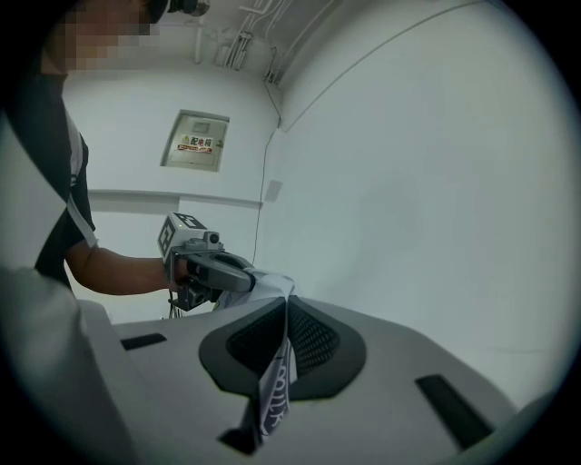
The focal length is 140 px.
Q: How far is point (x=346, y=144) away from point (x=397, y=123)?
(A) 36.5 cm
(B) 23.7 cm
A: (B) 23.7 cm
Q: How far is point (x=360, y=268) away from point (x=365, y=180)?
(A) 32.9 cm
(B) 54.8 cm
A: (A) 32.9 cm
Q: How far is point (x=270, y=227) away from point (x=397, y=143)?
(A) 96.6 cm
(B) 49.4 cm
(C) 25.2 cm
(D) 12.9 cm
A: (A) 96.6 cm
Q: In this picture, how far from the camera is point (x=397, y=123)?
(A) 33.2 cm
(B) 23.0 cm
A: (A) 33.2 cm
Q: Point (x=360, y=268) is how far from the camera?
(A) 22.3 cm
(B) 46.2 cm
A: (B) 46.2 cm
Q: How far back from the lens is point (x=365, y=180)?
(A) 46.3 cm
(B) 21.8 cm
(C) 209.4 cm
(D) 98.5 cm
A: (A) 46.3 cm
